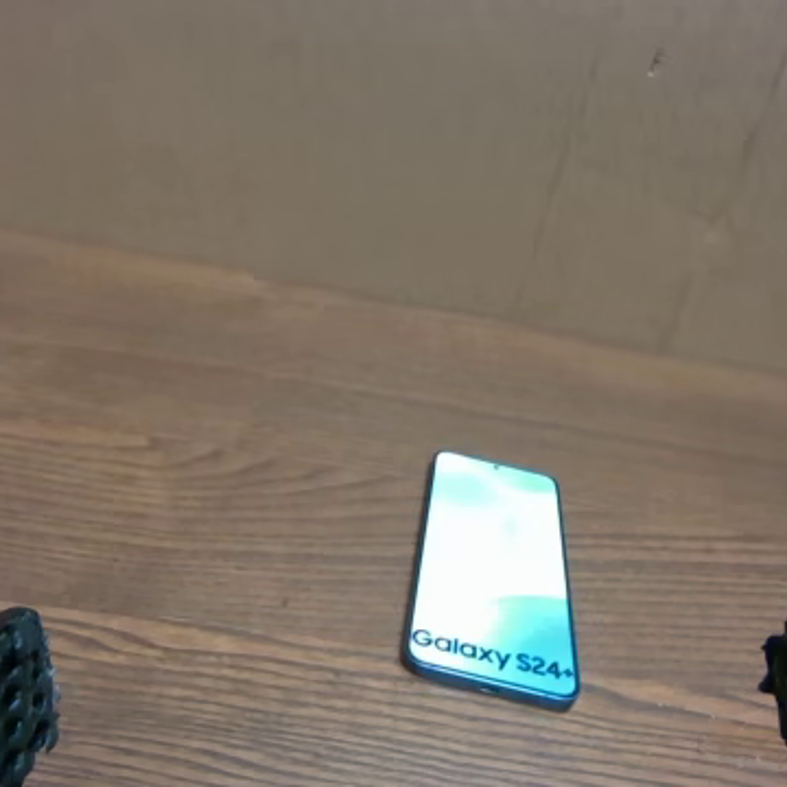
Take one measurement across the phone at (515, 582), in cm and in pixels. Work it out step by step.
Real size: about 7.4 cm
Endpoints: (417, 567), (570, 591)
Size in pixels = sqrt((570 - 417)^2 + (591 - 567)^2) = 155 px
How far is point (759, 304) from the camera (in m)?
0.618
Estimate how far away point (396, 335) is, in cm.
55.5
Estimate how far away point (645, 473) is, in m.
0.464
